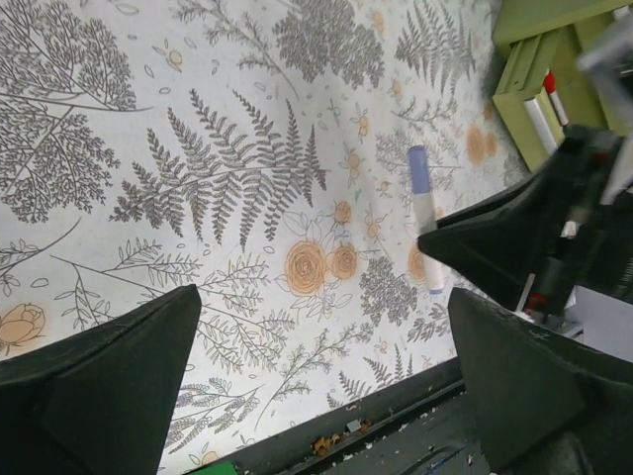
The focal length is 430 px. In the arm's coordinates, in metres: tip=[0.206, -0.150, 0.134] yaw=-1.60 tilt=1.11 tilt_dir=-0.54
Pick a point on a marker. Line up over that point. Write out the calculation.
Marker: at (417, 158)
Spot straight below the gripper: (167, 278)
Gap right in the picture ~ 0.136 m
Gap up in the picture ~ 0.078 m
Picture right, in the arm's axes = (cos(yaw), sin(yaw)) = (cos(-1.60), sin(-1.60)) = (-0.029, -1.000)
Picture up, in the arm's axes = (-sin(yaw), cos(yaw)) = (1.000, -0.029)
Move = gap right * picture right + gap up * picture up = 0.136 * (-0.029, -1.000) + 0.078 * (1.000, -0.029) = (0.074, -0.138) m
Target = tip + move = (0.206, -0.150) + (0.074, -0.138) = (0.280, -0.288) m
Distance to move = sqrt(0.074**2 + (-0.138)**2) = 0.157 m
Lined up before moving (within 0.02 m)? 0.157 >= 0.02, so no
